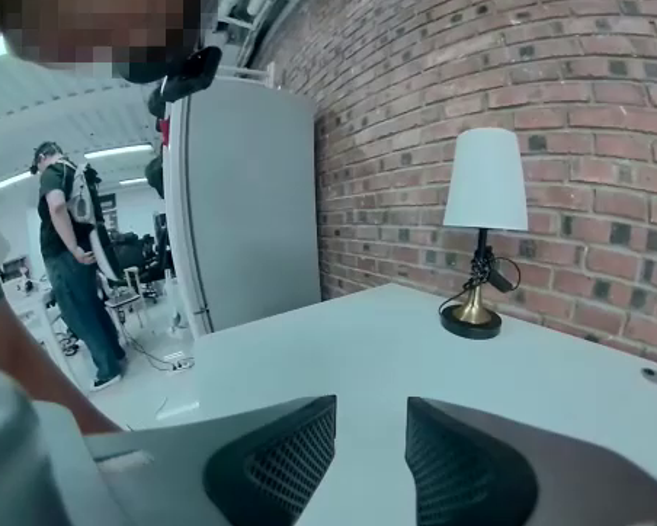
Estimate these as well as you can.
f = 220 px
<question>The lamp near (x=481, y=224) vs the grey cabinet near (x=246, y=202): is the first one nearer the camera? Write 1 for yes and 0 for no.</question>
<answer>1</answer>
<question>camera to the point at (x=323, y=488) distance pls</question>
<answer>Around 13.5 cm.</answer>
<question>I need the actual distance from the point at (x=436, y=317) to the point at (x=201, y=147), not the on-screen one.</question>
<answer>It comes to 86.9 cm.</answer>
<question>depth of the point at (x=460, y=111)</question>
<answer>Somewhere near 43.8 cm.</answer>
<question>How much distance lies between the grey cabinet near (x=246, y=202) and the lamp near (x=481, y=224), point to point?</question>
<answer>Around 74.1 cm, point to point.</answer>
